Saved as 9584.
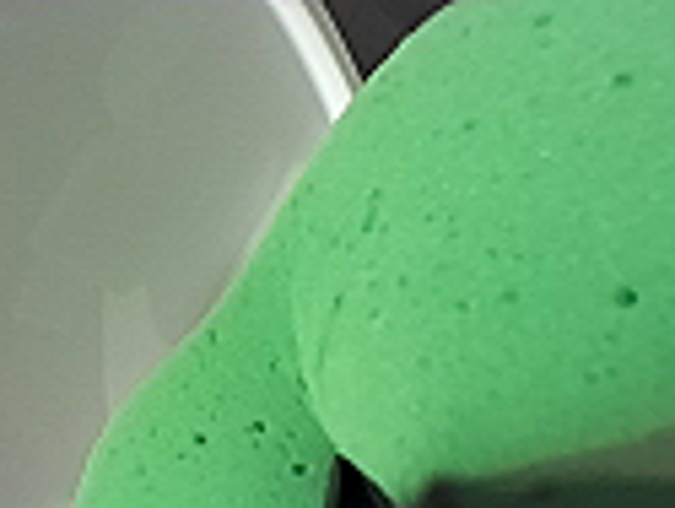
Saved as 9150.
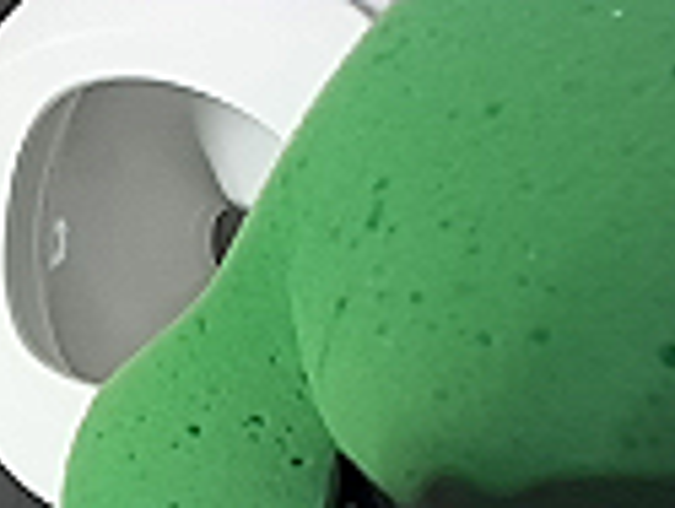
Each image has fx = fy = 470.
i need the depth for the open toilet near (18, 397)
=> about 13.9 in
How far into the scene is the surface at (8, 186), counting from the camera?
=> about 15.2 in
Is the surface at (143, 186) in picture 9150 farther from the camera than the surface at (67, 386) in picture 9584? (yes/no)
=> yes
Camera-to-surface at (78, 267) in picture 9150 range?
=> about 17.8 in
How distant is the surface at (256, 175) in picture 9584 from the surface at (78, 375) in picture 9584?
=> about 5.7 in
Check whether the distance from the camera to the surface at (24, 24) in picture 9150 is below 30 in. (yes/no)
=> yes
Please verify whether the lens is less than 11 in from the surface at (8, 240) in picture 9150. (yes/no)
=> no
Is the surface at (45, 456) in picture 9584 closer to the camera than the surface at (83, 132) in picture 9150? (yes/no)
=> yes
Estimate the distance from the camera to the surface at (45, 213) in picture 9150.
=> about 16.7 in
